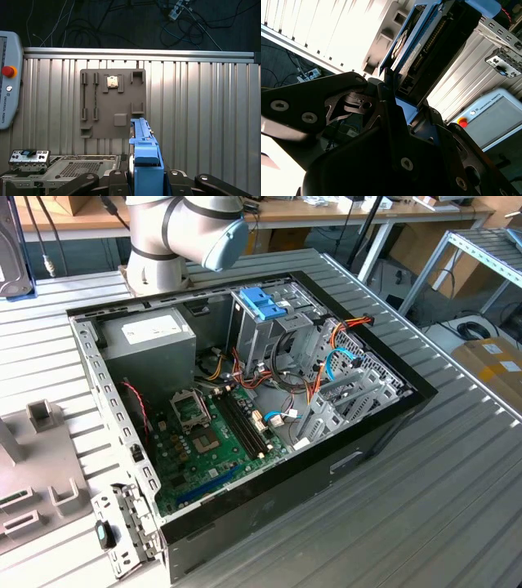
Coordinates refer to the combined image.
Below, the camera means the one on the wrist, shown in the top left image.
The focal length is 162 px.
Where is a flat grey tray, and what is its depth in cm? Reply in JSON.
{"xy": [112, 102], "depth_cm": 50.6}
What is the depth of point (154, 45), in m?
1.37
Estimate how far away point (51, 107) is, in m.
0.51
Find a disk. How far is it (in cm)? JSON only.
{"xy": [144, 157], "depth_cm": 10.3}
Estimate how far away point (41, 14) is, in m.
1.36
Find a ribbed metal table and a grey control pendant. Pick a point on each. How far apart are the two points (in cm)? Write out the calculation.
Ribbed metal table: pixel (203, 122), depth ≈ 51.5 cm
Grey control pendant: pixel (7, 81), depth ≈ 47.7 cm
Difference across the image ≈ 61.4 cm
Depth difference = 51.5 - 47.7 = 3.8 cm
Distance = sqrt(difference across the image^2 + depth difference^2) = sqrt(61.4^2 + 3.8^2) = 61.5 cm
